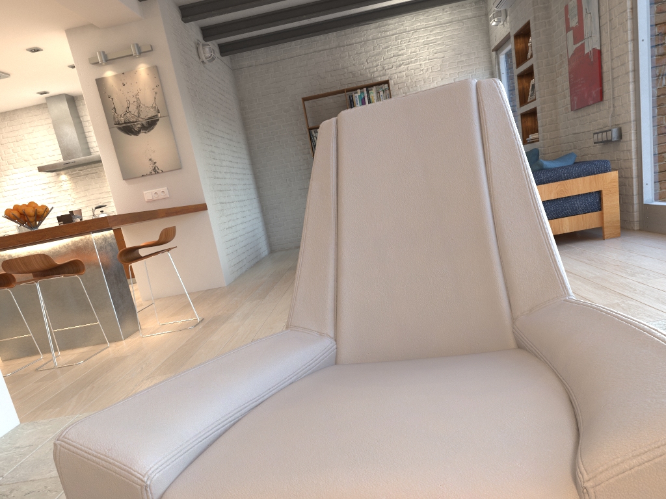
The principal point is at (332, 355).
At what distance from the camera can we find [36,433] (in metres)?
2.61

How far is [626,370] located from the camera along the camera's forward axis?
795 mm

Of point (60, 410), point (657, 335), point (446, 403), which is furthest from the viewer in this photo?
point (60, 410)

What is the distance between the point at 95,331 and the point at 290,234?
5.50 meters

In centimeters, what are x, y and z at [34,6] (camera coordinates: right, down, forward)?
(-264, -307, 500)

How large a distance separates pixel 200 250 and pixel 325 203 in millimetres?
5133

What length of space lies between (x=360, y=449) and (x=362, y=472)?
0.23 feet

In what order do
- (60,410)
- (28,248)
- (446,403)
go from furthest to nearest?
(28,248), (60,410), (446,403)

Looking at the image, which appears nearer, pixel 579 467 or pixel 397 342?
pixel 579 467

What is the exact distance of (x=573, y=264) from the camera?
401cm

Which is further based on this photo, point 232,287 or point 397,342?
point 232,287

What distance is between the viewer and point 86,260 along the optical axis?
423 cm

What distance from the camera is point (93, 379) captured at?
3.40 meters

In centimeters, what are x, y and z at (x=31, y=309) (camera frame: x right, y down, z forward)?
(-232, -35, 437)

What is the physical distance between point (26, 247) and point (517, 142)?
4029 mm

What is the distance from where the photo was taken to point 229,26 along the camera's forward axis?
23.6 ft

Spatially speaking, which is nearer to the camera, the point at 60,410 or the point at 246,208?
the point at 60,410

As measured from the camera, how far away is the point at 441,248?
1298 millimetres

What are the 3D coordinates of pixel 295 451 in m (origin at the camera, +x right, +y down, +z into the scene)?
(-0.06, 0.16, 0.91)

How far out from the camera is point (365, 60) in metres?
8.65

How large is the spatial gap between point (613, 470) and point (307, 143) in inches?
360

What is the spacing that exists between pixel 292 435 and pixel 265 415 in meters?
0.14

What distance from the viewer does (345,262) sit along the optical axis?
137 centimetres
